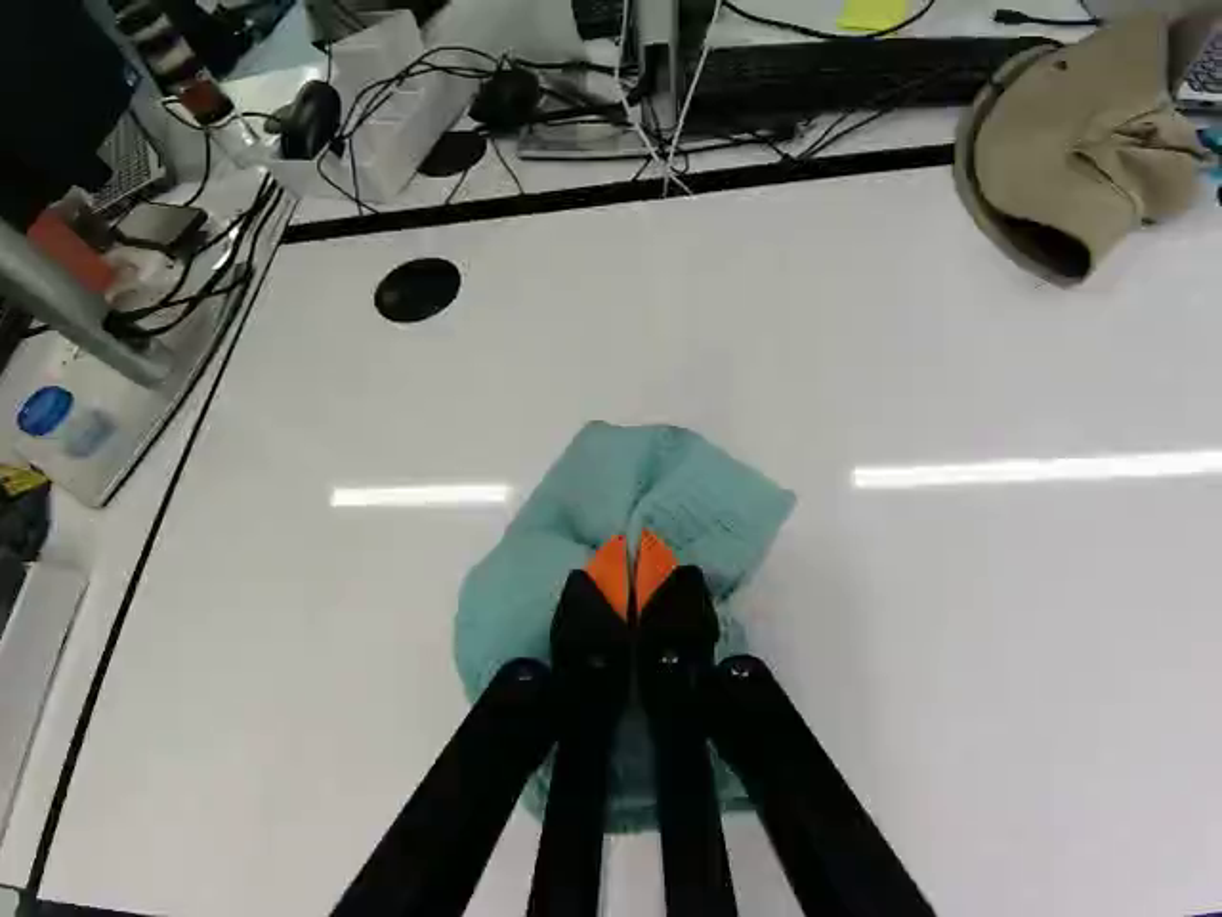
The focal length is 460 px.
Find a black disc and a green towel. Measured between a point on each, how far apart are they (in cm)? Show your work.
Black disc: at (417, 291), depth ≈ 44.4 cm
Green towel: at (554, 543), depth ≈ 18.2 cm
Difference in the image plane ≈ 27.1 cm
Depth difference = 44.4 − 18.2 = 26.2 cm
Straight-line distance = √(difference in the image plane² + depth difference²) = √(27.1² + 26.2²) = 37.7 cm
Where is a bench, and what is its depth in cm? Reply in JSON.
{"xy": [896, 669], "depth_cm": 26.2}
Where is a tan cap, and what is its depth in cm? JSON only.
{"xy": [1100, 165], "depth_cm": 37.7}
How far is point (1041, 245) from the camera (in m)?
0.38
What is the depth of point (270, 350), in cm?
42.5
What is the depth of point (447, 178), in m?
0.51
